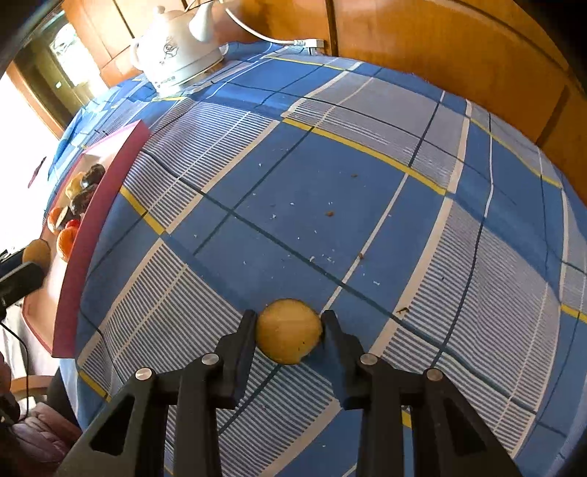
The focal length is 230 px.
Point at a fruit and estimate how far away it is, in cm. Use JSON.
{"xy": [288, 327], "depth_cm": 10.2}
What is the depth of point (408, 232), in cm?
13.8
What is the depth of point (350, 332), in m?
0.12
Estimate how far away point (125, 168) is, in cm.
20.0
